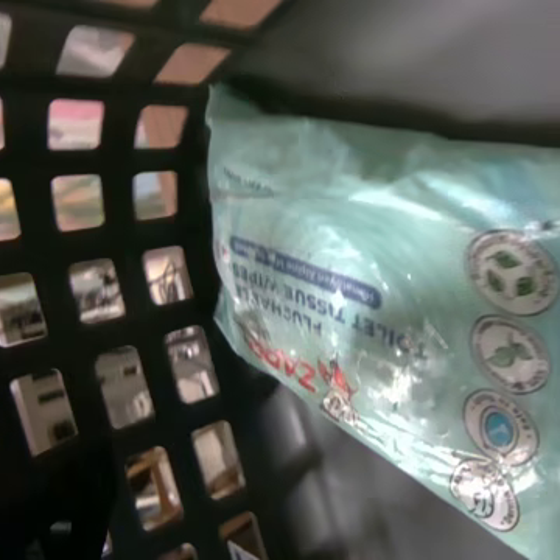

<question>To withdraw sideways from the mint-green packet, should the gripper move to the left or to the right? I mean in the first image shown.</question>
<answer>left</answer>
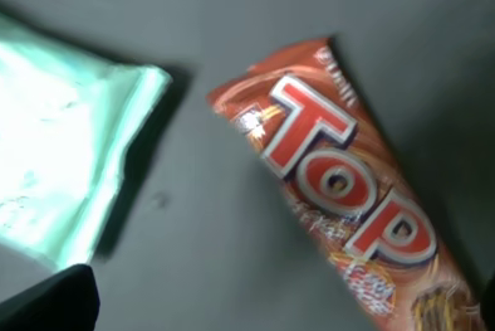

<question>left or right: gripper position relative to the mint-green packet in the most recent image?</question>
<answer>right</answer>
